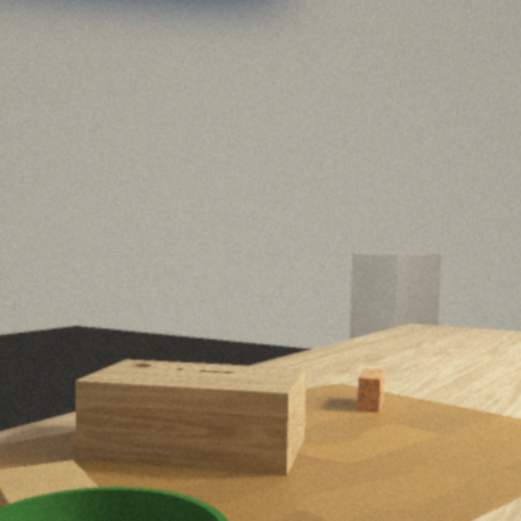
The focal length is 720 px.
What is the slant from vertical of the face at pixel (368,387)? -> 0 degrees.
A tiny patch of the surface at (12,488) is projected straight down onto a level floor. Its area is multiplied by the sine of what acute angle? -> 90 degrees.
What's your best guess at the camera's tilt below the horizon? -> 1 degree.
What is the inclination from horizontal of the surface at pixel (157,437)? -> 90 degrees.
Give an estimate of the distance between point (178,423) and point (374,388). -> 251 millimetres.
